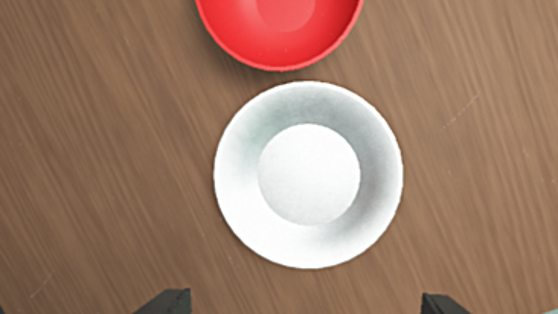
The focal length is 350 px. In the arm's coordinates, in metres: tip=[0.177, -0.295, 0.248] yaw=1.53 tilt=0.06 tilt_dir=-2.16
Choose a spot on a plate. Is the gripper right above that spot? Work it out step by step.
Plate: pixel (308, 176)
Going straight down, the gripper lands at: (320, 182)
Error right in the picture ≈ -0.013 m
Error up in the picture ≈ 0.006 m
Picture right, in the arm's axes = (cos(yaw), sin(yaw)) = (cos(1.53), sin(1.53)) = (0.041, 0.999)
Picture up, in the arm's axes = (-sin(yaw), cos(yaw)) = (-0.999, 0.041)
Move = error right * picture right + error up * picture up = -0.013 * (0.041, 0.999) + 0.006 * (-0.999, 0.041) = (-0.007, -0.013) m
New position = tip + move = (0.177, -0.295) + (-0.007, -0.013) = (0.170, -0.308) m
Length of the move = sqrt((-0.007)^2 + (-0.013)^2) = 0.015 m
Lined up (within 0.02 m)? 0.015 < 0.02, so yes
